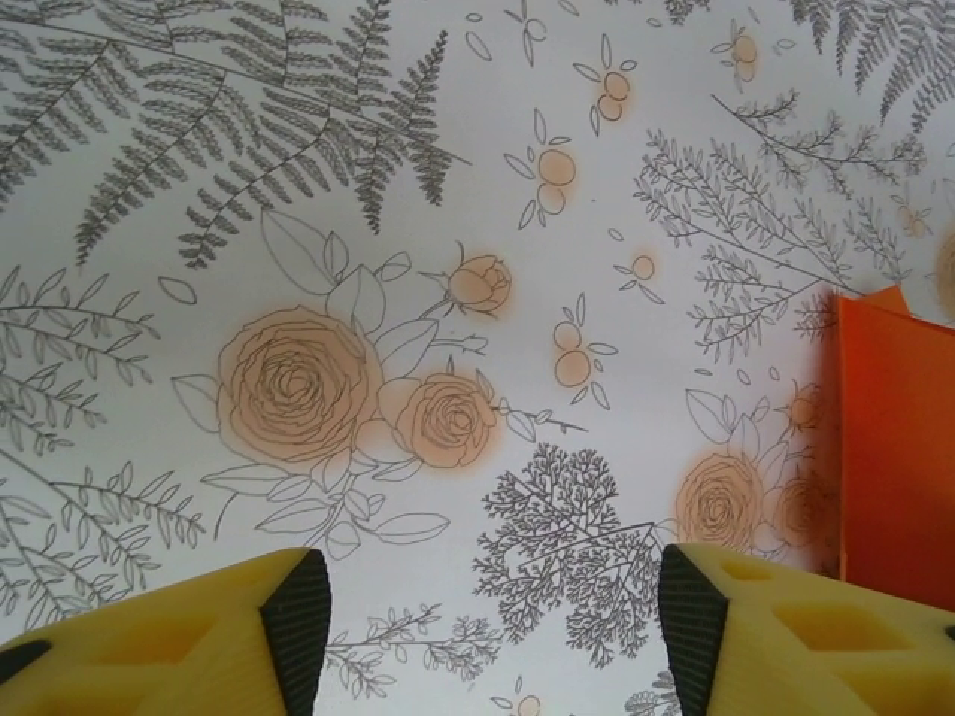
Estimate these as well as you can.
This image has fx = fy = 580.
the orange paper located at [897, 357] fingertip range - 0.203 m
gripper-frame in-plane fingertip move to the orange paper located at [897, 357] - right 0.156 m, then down 0.023 m
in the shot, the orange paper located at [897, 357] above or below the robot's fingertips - above
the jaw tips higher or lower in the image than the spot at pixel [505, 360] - lower
